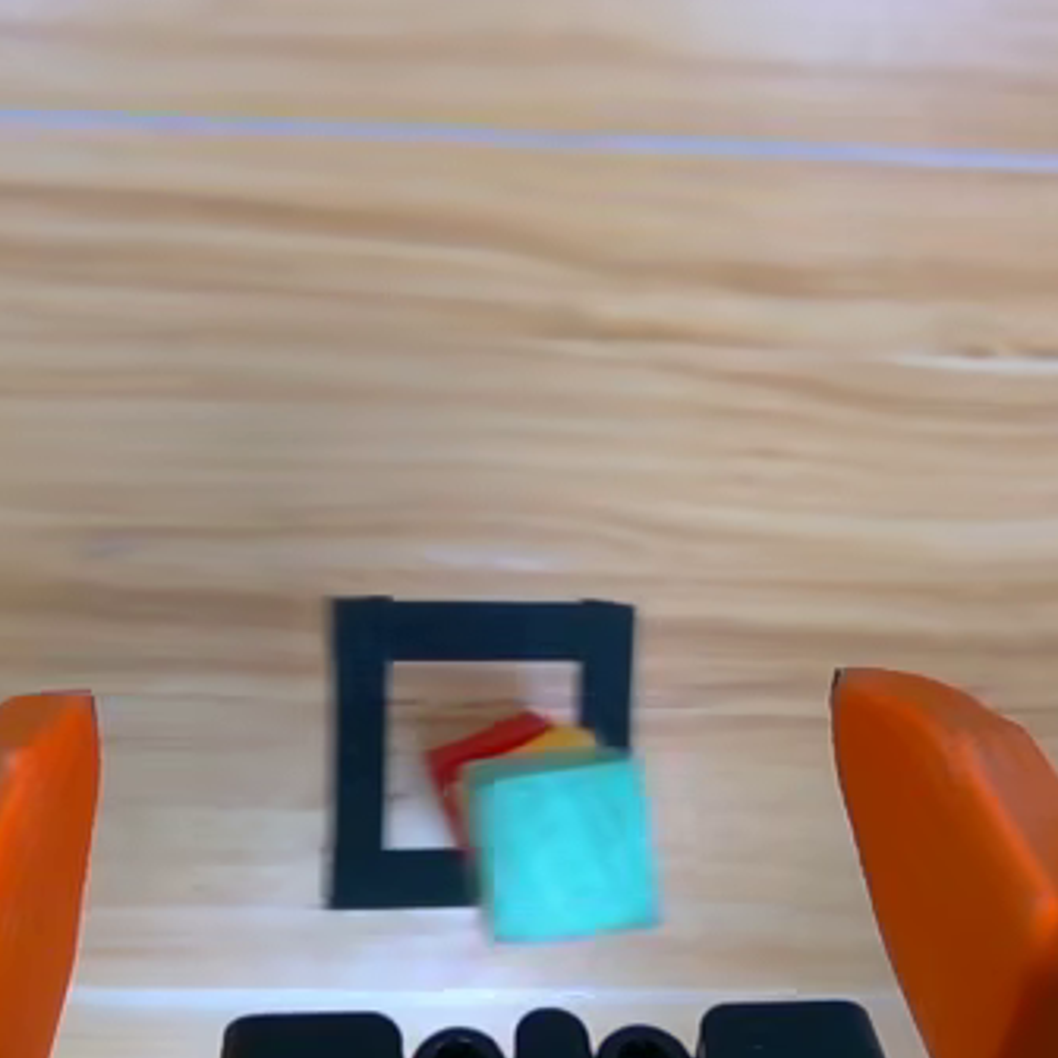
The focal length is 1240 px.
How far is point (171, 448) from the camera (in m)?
0.404
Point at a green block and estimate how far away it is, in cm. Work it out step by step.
Position in the image: (558, 820)
Endpoints: (548, 757), (576, 937)
Size in pixels = √((576 - 548)² + (937 - 757)²) = 182 px
True size ≈ 4.8 cm
Distance = focal length · true size / size in pixels = 1240 · 4.8 / 182 = 32.7 cm
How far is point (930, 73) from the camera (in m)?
0.414
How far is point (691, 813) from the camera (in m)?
0.417
